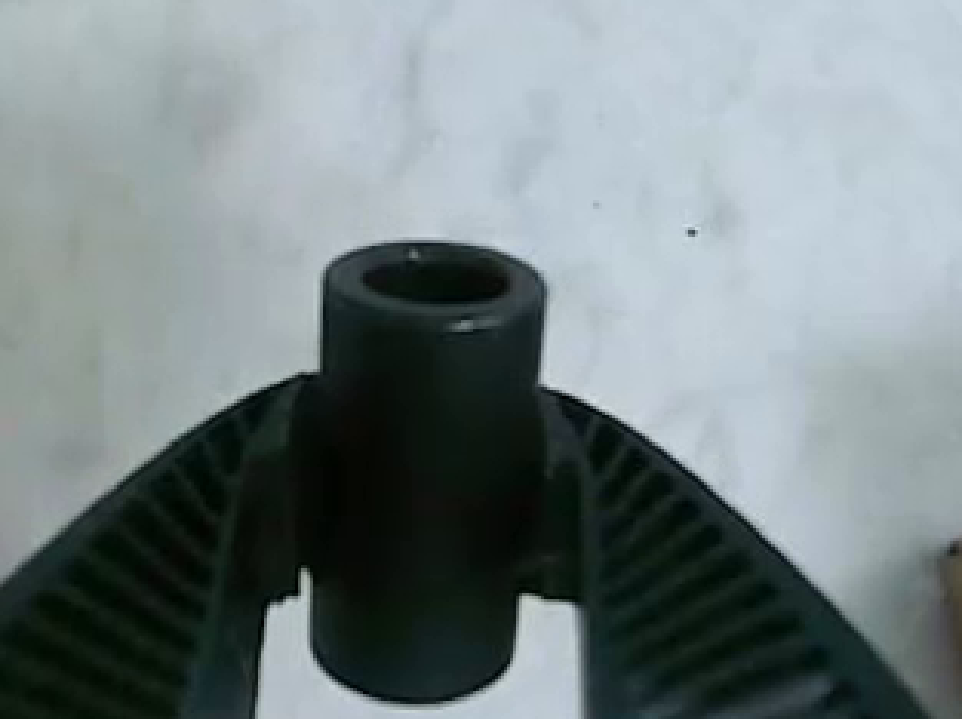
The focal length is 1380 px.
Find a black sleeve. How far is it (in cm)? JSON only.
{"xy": [434, 345], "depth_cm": 11.6}
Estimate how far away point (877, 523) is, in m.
0.20
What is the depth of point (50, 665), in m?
0.09
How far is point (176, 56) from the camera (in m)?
0.20
